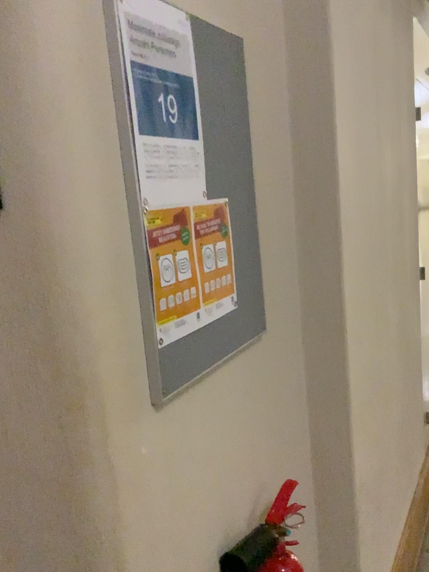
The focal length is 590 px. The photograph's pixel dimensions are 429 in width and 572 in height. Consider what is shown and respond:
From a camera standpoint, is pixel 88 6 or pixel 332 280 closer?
pixel 88 6

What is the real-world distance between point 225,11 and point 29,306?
29.2 inches

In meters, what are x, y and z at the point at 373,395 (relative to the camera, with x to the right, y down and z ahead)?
(0.53, 0.36, 1.96)

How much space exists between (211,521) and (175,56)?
0.81 meters

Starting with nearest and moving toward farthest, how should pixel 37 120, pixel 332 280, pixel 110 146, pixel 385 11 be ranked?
pixel 37 120 → pixel 110 146 → pixel 332 280 → pixel 385 11

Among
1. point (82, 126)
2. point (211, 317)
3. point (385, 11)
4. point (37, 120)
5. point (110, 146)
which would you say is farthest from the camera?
point (385, 11)

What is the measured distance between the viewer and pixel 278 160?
1400 mm

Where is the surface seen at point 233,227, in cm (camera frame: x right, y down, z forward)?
(4, -11, 115)

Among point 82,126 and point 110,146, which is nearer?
point 82,126

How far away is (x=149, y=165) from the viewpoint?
2.89ft

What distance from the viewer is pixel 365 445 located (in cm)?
167

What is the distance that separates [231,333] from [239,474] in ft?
1.00

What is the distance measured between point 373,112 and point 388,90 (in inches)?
10.3

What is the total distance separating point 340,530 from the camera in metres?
1.59

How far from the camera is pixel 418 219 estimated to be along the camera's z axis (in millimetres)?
3519

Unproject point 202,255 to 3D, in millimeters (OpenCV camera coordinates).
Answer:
(-20, -52, 1022)

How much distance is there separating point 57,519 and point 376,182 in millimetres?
1594

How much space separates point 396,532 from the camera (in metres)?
2.15

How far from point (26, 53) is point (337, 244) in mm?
972

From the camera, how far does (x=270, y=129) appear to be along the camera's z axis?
136 cm

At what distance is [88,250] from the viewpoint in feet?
2.52

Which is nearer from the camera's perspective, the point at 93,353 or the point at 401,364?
the point at 93,353

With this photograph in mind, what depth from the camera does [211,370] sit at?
3.56 feet
